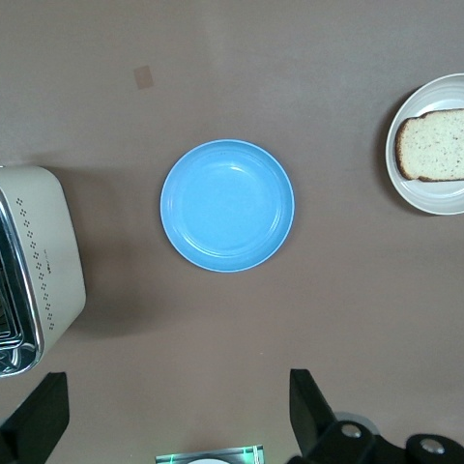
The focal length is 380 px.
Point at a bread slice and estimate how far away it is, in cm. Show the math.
Position in the image: (446, 144)
Opposite edges: (443, 111), (447, 180)
Apparent size = √((447 - 443)² + (180 - 111)²) = 69 px
True size ≈ 10.0 cm
Distance = focal length × true size / apparent size = 380 × 10.0 / 69 = 55.1 cm
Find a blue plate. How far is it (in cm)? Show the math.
Position in the image: (226, 195)
Opposite edges: (160, 206), (293, 206)
Apparent size = 293 - 160 = 133 px
True size ≈ 19.9 cm
Distance = focal length × true size / apparent size = 380 × 19.9 / 133 = 56.9 cm
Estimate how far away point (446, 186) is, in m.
0.560
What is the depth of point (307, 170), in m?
0.569
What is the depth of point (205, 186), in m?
0.567
